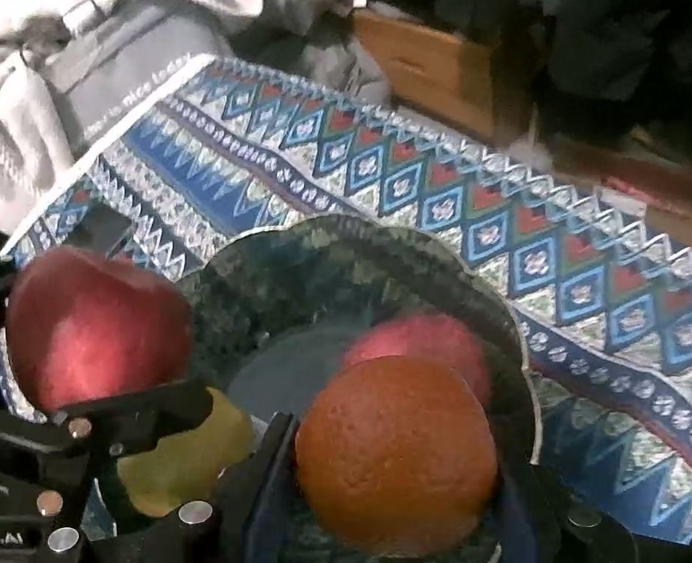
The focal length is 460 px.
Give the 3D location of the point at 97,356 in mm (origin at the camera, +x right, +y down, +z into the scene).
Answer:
(-78, 22, 127)

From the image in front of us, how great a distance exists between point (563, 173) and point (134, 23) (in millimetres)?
643

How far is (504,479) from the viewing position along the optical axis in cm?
8.5

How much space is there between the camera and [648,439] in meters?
0.177

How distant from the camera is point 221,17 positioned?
19.68 inches

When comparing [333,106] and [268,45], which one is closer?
[333,106]

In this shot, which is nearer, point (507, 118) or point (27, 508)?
point (27, 508)

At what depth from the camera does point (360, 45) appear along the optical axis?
0.841 metres

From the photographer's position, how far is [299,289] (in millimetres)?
310

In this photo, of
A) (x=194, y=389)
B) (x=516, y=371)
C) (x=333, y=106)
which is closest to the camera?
(x=194, y=389)

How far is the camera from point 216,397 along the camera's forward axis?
23.9cm

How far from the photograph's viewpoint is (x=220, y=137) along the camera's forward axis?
1.373ft

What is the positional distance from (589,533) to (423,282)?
223mm

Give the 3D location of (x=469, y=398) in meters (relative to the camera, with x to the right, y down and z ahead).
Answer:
(0.026, 0.025, 0.094)

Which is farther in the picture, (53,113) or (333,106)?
(53,113)

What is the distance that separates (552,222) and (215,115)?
332 millimetres

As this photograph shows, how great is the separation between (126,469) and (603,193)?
63.1 cm

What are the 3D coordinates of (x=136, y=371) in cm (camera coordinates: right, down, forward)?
(-6.7, 2.7, 13.4)

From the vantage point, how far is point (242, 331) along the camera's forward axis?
1.022 ft

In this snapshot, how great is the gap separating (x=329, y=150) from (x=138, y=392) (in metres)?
0.276

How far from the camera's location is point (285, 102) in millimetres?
406

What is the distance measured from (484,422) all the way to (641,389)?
6.03 inches

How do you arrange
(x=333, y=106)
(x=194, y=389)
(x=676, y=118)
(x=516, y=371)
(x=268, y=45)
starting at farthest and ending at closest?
(x=268, y=45) > (x=676, y=118) > (x=333, y=106) > (x=516, y=371) > (x=194, y=389)
